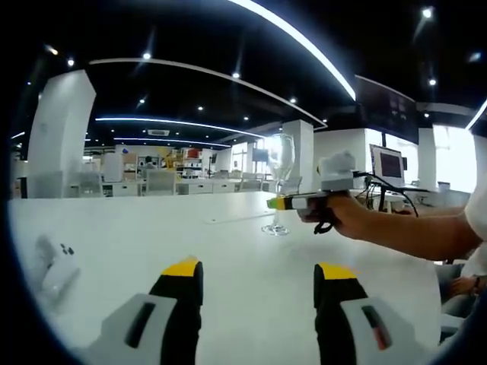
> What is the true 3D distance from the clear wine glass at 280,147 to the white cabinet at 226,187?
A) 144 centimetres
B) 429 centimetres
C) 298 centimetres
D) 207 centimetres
D
